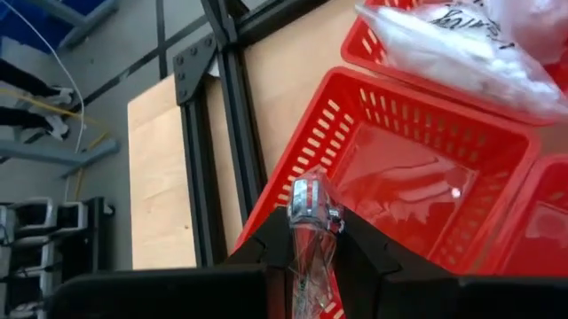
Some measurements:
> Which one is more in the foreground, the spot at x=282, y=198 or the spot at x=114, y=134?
the spot at x=282, y=198
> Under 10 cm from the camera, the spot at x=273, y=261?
yes
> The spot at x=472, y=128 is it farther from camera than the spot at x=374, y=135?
no
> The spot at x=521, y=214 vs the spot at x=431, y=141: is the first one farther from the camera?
no
